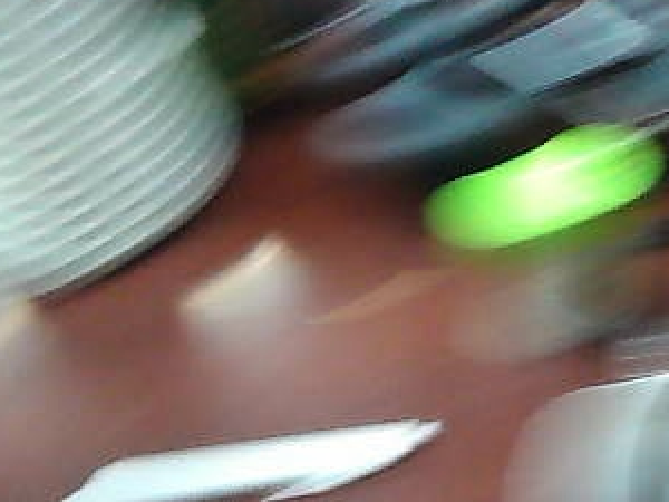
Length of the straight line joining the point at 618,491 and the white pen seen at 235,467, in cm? 18.8 cm
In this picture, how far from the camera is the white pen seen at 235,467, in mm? 436 mm
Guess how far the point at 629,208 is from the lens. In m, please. 0.504 m
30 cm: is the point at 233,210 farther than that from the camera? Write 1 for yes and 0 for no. 1
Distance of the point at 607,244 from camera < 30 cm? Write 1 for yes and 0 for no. 0
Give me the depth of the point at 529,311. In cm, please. 47.5 cm
